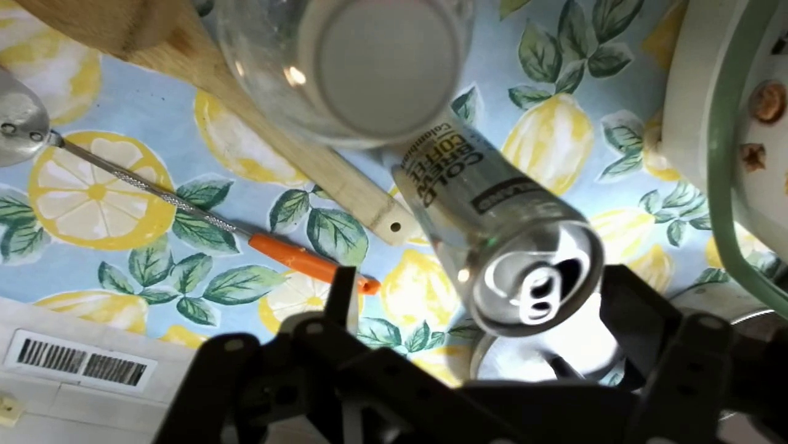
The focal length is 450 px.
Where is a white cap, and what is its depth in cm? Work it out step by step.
Location: (381, 51)
Edges: (303, 70), (460, 70)
Span in pixels = 460 - 303 = 157 px
Physical span ≈ 2.6 cm
Depth = focal length × physical span / span in pixels = 450 × 2.6 / 157 = 7.5 cm
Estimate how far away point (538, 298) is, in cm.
17.4
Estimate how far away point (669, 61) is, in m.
0.307
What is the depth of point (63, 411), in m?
1.239
